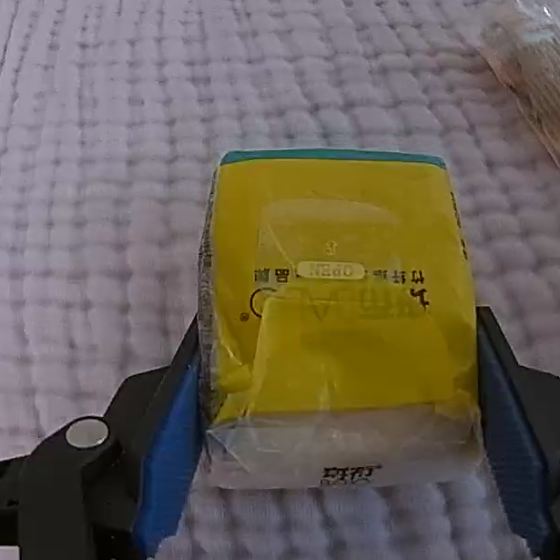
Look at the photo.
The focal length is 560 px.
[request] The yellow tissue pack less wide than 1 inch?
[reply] nope
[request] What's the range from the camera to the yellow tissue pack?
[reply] 4.1 inches
